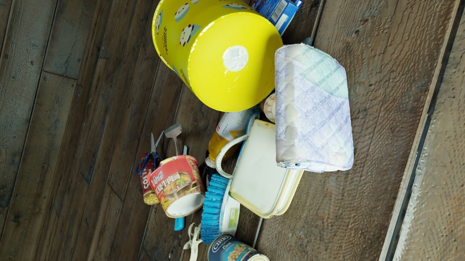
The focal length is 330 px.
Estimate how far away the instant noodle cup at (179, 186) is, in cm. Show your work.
Edges: (167, 158), (186, 216)
Actual span parallel to the image plane: about 15.3 cm
Apparent span = sqrt((186 - 167)^2 + (216 - 158)^2) = 61 px
Depth = focal length * actual span / apparent span = 330 * 15.3 / 61 = 82.8 cm
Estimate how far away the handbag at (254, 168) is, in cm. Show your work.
Edges: (237, 138), (284, 212)
Actual span parallel to the image plane: about 17.0 cm
Apparent span = sqrt((284 - 237)^2 + (212 - 138)^2) = 88 px
Depth = focal length * actual span / apparent span = 330 * 17.0 / 88 = 63.8 cm
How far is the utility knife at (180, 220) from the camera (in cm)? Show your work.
Edges: (184, 145), (180, 230)
Actual span parallel to the image plane: about 23.6 cm
Apparent span = sqrt((184 - 180)^2 + (230 - 145)^2) = 85 px
Depth = focal length * actual span / apparent span = 330 * 23.6 / 85 = 91.6 cm
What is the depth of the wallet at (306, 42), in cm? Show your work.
Edges: (313, 40), (271, 92)
Actual span parallel to the image plane: about 13.4 cm
Apparent span = sqrt((313 - 271)^2 + (92 - 40)^2) = 67 px
Depth = focal length * actual span / apparent span = 330 * 13.4 / 67 = 66.0 cm
